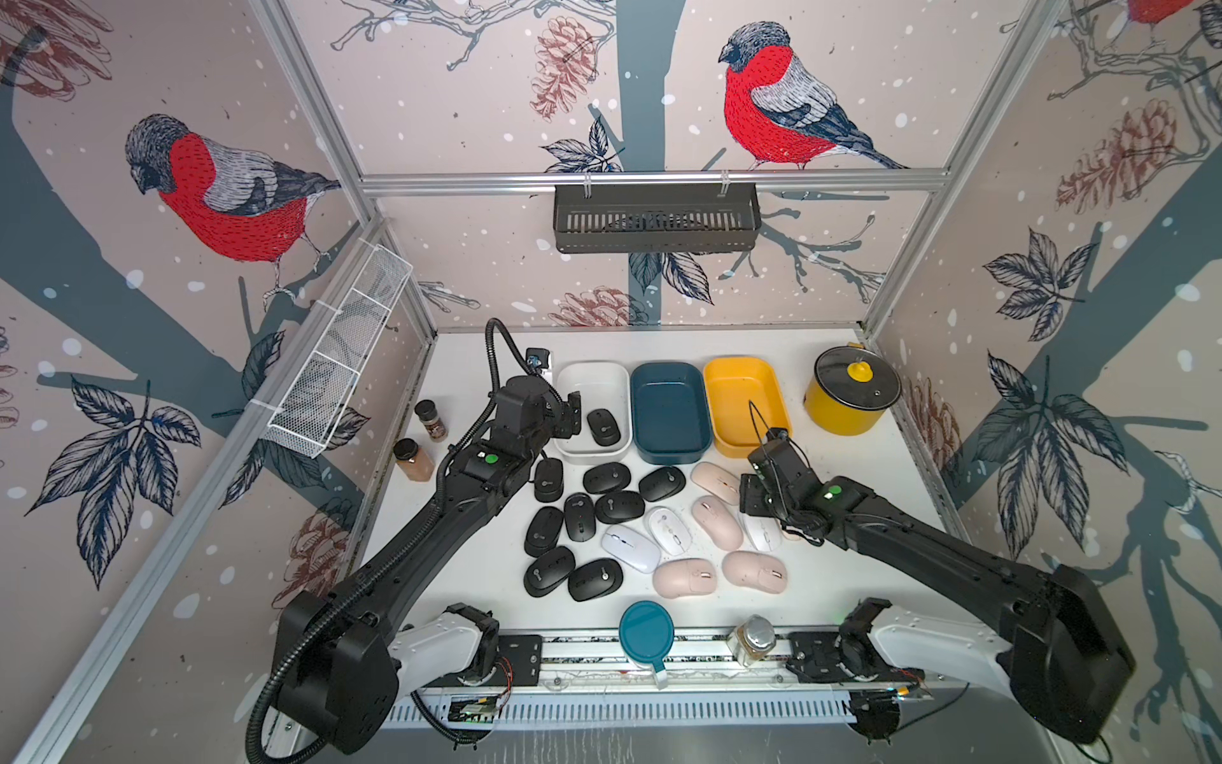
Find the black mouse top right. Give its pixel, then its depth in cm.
(665, 482), 92.1 cm
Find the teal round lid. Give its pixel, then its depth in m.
(646, 629), 0.706 m
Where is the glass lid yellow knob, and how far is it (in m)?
(859, 375), 0.952 m
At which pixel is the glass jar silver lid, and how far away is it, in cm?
(751, 641), 67.0 cm
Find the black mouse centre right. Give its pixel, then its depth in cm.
(611, 507), 88.9 cm
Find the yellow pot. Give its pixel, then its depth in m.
(843, 398), 0.937 m
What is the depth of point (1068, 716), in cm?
41.1
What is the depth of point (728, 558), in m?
0.853
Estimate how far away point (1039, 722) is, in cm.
43.4
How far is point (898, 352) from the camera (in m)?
1.139
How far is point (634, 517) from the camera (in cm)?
90.4
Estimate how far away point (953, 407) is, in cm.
94.5
